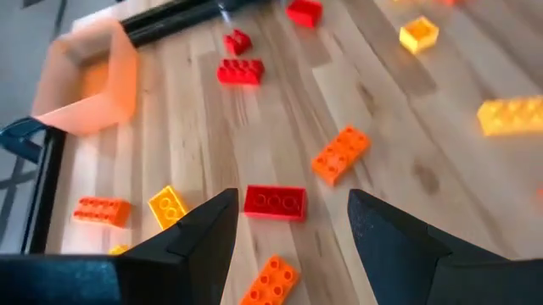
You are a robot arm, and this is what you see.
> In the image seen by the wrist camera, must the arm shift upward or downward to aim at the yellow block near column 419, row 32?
up
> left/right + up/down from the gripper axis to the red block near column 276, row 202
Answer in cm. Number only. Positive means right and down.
[-0.8, 9.0]
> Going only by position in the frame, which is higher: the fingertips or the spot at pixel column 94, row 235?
the fingertips
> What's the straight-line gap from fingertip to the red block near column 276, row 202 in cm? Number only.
18.2
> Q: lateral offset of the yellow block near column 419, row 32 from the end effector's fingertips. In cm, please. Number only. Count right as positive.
17.8
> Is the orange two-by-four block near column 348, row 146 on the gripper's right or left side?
right
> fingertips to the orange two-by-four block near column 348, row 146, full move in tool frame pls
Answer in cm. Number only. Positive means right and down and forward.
[7.0, 3.8, 18.6]
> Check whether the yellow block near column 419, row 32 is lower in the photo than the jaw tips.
no
